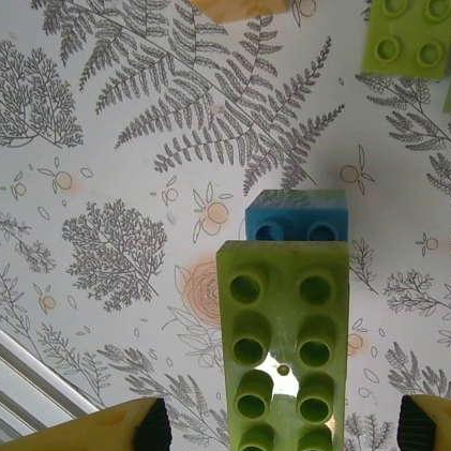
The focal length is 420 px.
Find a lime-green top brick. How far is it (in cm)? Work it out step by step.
Position in the image: (410, 31)
Opposite edges: (369, 32), (450, 40)
Apparent size = sqrt((450 - 369)^2 + (40 - 32)^2) = 81 px
True size ≈ 3.1 cm
Depth = focal length * true size / apparent size = 420 * 3.1 / 81 = 16.1 cm
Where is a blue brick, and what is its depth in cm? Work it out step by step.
Position in the image: (282, 214)
Opposite edges: (245, 215), (347, 215)
Apparent size = 347 - 245 = 102 px
True size ≈ 3.1 cm
Depth = focal length * true size / apparent size = 420 * 3.1 / 102 = 12.8 cm
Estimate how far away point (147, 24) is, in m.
0.186
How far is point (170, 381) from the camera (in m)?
0.244
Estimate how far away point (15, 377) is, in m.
0.257
